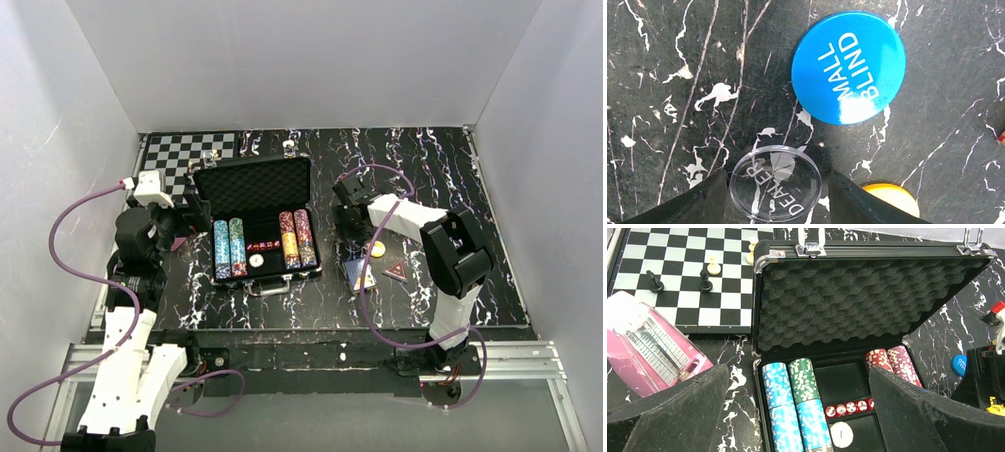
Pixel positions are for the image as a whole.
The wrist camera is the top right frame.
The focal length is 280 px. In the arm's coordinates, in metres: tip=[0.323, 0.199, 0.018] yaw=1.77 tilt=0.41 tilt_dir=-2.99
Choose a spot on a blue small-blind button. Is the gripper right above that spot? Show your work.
Blue small-blind button: at (846, 67)
Going straight down, the gripper lands at: (776, 174)
Error right in the image ≈ 0.030 m
Error up in the image ≈ 0.059 m
Image right, in the arm's axes = (cos(yaw), sin(yaw)) = (cos(1.77), sin(1.77)) = (-0.198, 0.980)
Image up, in the arm's axes = (-sin(yaw), cos(yaw)) = (-0.980, -0.198)
Move = error right × image right + error up × image up = 0.030 × (-0.198, 0.980) + 0.059 × (-0.980, -0.198) = (-0.064, 0.018) m
Goal = tip + move = (0.323, 0.199) + (-0.064, 0.018) = (0.259, 0.217) m
Distance to move = √((-0.064)² + 0.018²) = 0.066 m
Lined up (within 0.02 m)? 0.066 ≥ 0.02, so no
